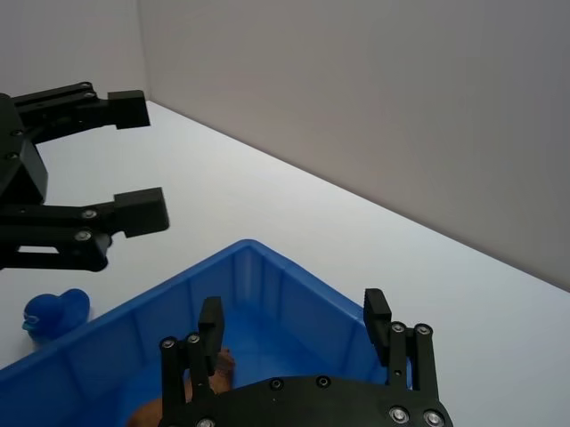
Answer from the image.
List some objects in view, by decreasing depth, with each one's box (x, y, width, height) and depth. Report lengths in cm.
blue plastic bin: [0, 240, 386, 187]; 31.8 cm
blue rubber duck: [22, 289, 68, 55]; 27.9 cm
brown object: [127, 349, 108, 78]; 22.5 cm

